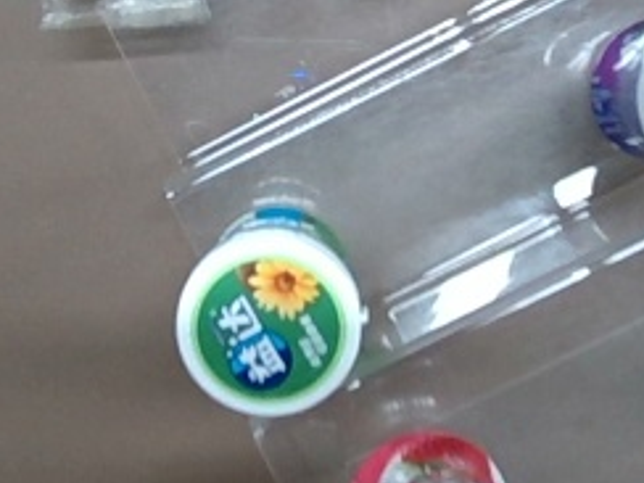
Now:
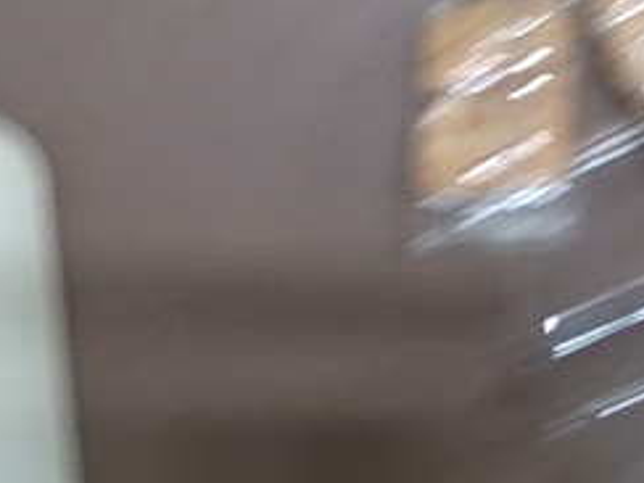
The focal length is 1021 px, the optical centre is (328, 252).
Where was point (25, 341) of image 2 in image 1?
out of view
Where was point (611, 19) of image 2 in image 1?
out of view
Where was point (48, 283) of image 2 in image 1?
out of view
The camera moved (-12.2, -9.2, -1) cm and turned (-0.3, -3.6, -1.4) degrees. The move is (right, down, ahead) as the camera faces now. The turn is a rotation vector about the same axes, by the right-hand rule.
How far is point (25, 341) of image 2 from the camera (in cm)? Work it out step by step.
Same point in image 1: out of view, so can't triangulate
Depth ≈ 48.2 cm
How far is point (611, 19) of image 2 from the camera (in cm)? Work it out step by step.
Same point in image 1: out of view, so can't triangulate
Depth ≈ 42.4 cm
